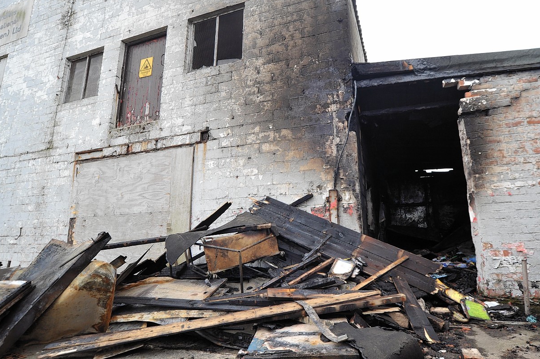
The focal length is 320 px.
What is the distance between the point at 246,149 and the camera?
5.60 metres

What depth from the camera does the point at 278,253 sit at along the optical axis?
4.36m

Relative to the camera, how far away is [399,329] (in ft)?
9.95

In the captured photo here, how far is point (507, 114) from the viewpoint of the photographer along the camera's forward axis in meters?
4.12

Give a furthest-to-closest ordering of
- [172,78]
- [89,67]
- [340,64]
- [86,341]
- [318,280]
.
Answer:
[89,67] → [172,78] → [340,64] → [318,280] → [86,341]

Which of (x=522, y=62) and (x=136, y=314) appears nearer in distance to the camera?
(x=136, y=314)

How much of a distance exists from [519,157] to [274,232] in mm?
3382

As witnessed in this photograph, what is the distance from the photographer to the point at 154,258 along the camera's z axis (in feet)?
19.6

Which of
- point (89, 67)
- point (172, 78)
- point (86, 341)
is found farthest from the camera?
point (89, 67)

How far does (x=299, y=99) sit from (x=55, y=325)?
4358mm

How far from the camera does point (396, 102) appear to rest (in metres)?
5.29

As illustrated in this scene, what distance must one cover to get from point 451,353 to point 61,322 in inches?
141

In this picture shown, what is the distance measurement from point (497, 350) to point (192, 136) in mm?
5371

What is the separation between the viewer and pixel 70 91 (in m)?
7.95

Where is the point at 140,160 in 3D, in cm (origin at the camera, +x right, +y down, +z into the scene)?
(-261, -40, 651)

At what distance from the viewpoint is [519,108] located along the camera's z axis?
160 inches

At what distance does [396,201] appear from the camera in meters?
9.32

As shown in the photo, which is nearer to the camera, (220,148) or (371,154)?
(220,148)

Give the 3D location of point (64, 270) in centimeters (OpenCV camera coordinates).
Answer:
(-208, 92, 333)

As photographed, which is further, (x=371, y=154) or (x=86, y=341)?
(x=371, y=154)

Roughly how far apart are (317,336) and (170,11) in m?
7.09

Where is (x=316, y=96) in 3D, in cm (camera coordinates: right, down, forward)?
(78, -138, 522)

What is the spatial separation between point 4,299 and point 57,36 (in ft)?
25.4
